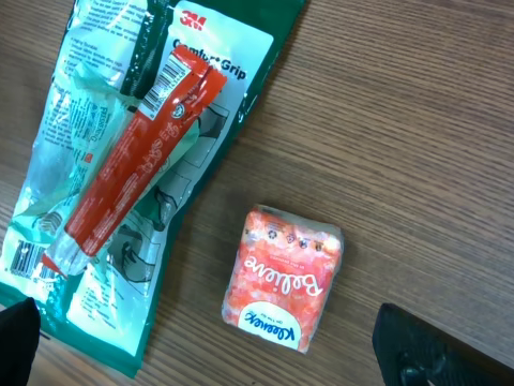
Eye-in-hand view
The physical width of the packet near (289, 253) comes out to 5 cm.
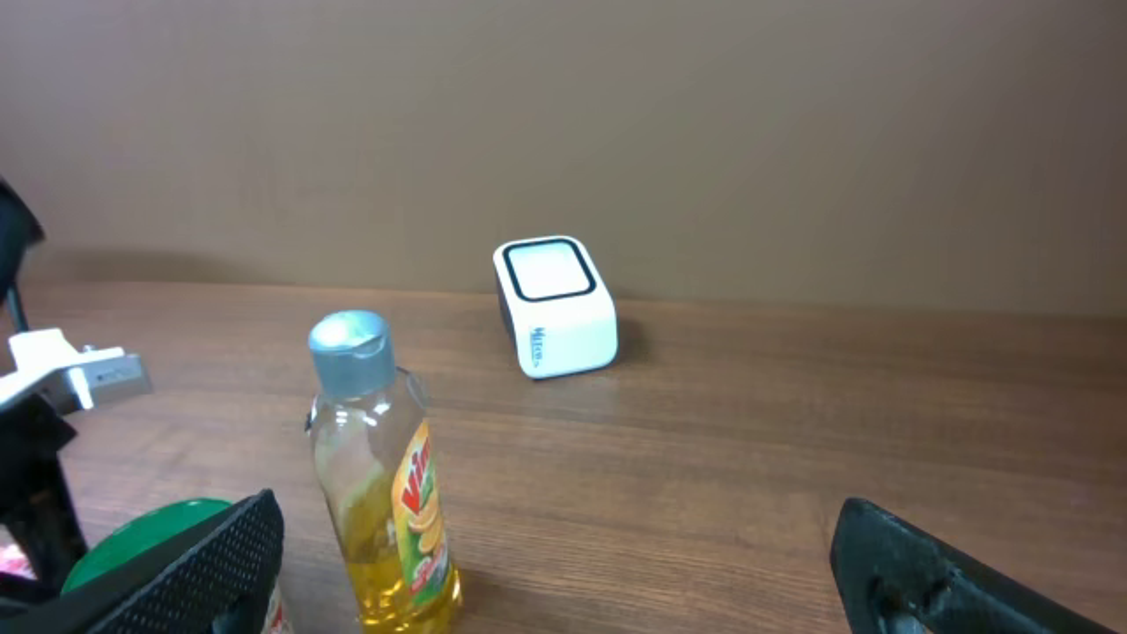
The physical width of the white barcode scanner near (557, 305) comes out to 9 cm.
